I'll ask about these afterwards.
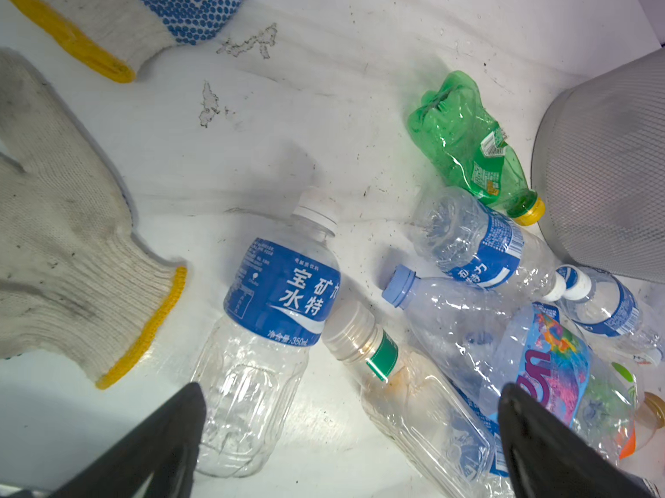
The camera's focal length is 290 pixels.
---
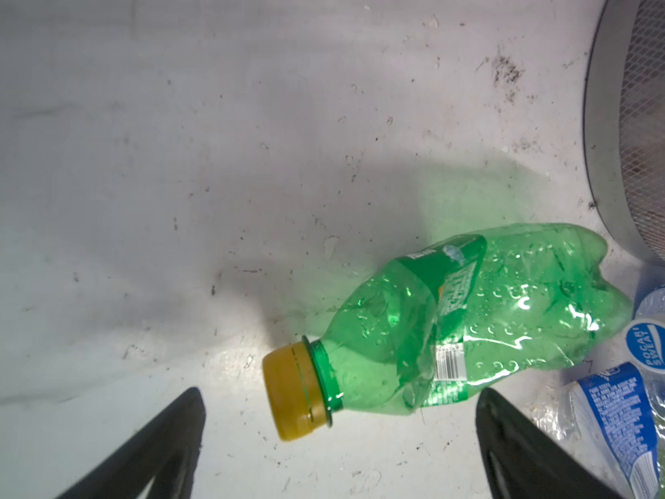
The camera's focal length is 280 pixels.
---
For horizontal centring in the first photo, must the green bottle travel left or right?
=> Left
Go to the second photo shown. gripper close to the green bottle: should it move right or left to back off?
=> Left
